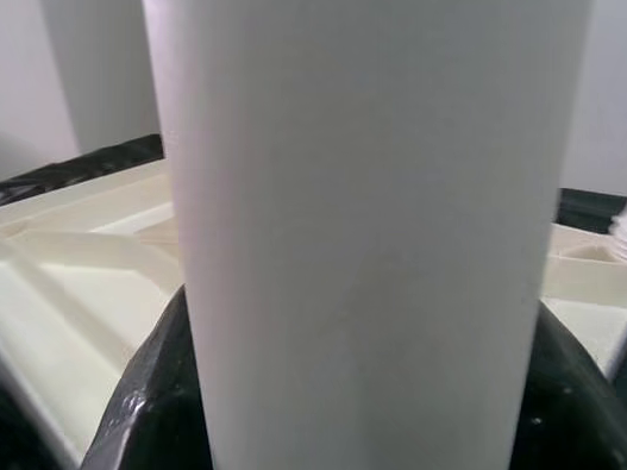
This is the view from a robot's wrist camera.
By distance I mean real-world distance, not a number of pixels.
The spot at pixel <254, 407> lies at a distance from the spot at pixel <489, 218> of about 3.3 cm.
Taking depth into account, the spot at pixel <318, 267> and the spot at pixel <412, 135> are 1.7 cm apart.
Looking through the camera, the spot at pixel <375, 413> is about 5.6 cm away.
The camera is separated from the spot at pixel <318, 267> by 5.2 cm.
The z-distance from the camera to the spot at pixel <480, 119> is 4.8 cm.
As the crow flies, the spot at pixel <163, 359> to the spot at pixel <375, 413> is 2.7 cm.
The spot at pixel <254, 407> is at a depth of 5.4 cm.
